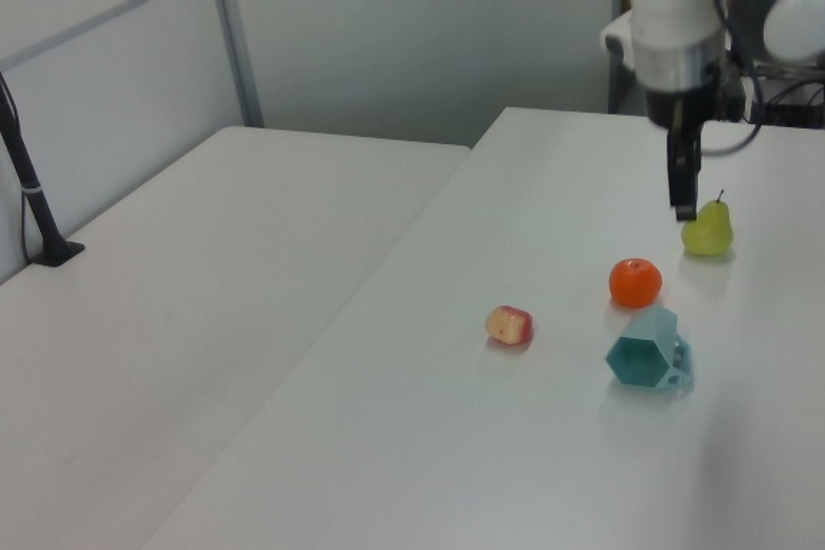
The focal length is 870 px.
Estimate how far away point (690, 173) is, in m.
0.889
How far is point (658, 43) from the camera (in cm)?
81.1
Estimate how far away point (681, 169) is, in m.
0.888
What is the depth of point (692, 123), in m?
0.881
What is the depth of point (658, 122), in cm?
89.5
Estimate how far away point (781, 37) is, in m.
0.701
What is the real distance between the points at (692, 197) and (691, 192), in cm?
0.7
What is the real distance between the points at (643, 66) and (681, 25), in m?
0.061
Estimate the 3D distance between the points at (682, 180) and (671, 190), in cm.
1.7
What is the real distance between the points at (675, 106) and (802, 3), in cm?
19.8
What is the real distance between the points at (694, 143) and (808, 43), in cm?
21.6
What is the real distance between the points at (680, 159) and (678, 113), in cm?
4.5
